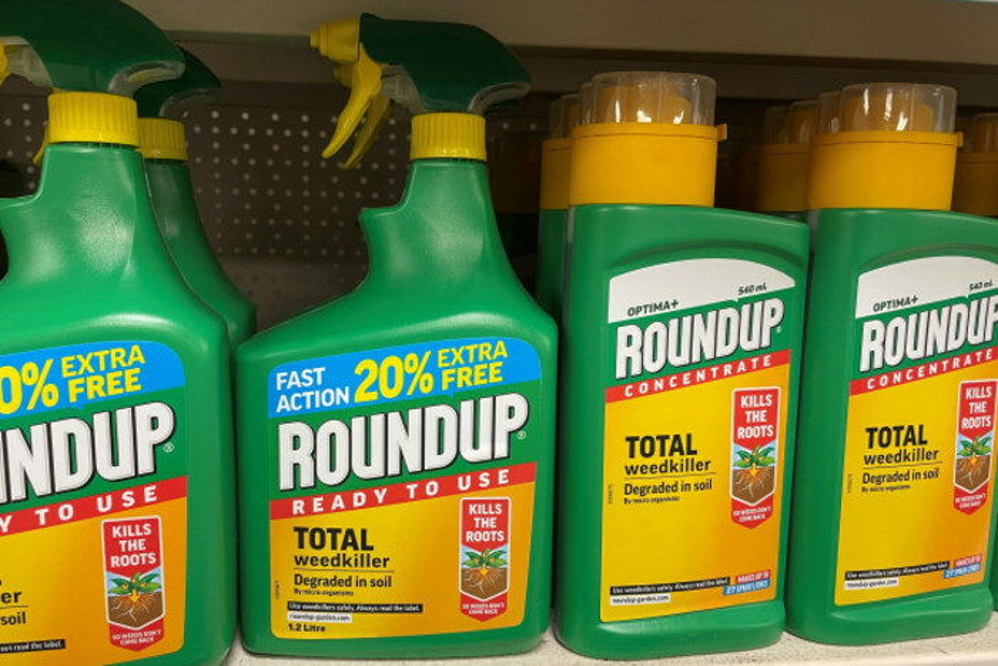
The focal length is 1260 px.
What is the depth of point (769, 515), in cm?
56.2
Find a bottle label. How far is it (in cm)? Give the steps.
Location: (695, 435)
Edges: (677, 612), (709, 258)
Size in pixels = sqrt((709 - 677)**2 + (612 - 258)**2) = 355 px
Physical size ~ 15.4 cm
Depth = focal length * physical size / size in pixels = 1260 * 15.4 / 355 = 54.7 cm
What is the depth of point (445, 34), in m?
0.548
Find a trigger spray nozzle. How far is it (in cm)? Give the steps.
Location: (358, 83)
Edges: (341, 19), (364, 154)
Size in pixels = sqrt((364 - 341)**2 + (154 - 19)**2) = 137 px
Physical size ~ 6.2 cm
Depth = focal length * physical size / size in pixels = 1260 * 6.2 / 137 = 57.0 cm
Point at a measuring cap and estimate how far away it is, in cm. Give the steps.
Location: (646, 140)
Edges: (570, 168), (713, 114)
Size in pixels = sqrt((713 - 570)**2 + (168 - 114)**2) = 153 px
Physical size ~ 6.4 cm
Depth = focal length * physical size / size in pixels = 1260 * 6.4 / 153 = 52.7 cm
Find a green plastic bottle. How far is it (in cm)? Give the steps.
Location: (408, 397)
Edges: (379, 653), (442, 26)
Size in pixels = sqrt((442 - 379)**2 + (653 - 26)**2) = 630 px
Physical size ~ 26.7 cm
Depth = focal length * physical size / size in pixels = 1260 * 26.7 / 630 = 53.4 cm
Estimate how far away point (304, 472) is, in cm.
53.1
